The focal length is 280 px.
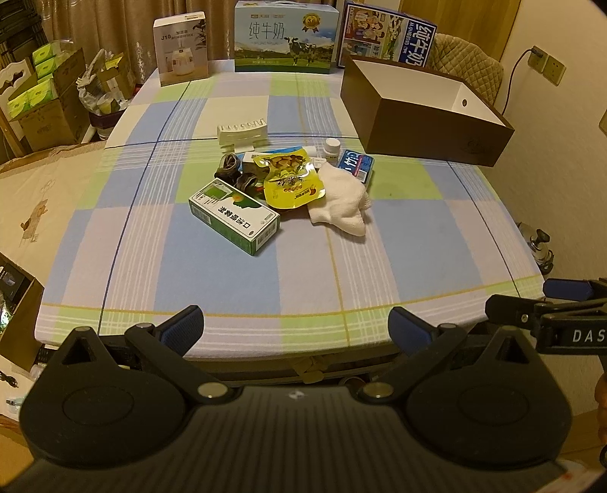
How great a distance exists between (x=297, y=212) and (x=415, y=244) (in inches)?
6.96

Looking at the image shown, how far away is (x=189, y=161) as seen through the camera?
0.45 meters

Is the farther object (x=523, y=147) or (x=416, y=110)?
(x=523, y=147)

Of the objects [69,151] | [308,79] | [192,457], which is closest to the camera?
[192,457]

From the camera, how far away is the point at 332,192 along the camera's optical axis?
366 millimetres

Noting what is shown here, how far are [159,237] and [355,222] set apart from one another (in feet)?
0.86

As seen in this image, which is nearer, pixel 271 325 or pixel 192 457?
pixel 192 457

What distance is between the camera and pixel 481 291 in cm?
34.1

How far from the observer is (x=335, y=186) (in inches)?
14.51

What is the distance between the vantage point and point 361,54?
707 millimetres

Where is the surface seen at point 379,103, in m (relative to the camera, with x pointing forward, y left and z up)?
(0.414, -0.137, 0.226)

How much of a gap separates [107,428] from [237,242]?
12.29 inches

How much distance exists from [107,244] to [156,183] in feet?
0.43

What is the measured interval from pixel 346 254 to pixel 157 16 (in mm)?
1715

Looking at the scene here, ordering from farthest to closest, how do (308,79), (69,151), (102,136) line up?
(102,136) > (69,151) > (308,79)

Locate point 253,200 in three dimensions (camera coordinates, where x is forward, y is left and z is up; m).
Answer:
(0.362, 0.056, 0.052)

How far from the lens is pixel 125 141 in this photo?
477 mm

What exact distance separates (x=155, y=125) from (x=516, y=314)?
0.65 metres

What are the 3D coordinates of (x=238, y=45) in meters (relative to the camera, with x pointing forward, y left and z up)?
(0.616, 0.156, 0.524)

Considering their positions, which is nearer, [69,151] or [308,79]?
[308,79]

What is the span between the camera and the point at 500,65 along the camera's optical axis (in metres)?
0.74

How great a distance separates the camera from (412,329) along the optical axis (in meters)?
0.11

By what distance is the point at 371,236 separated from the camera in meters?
0.38
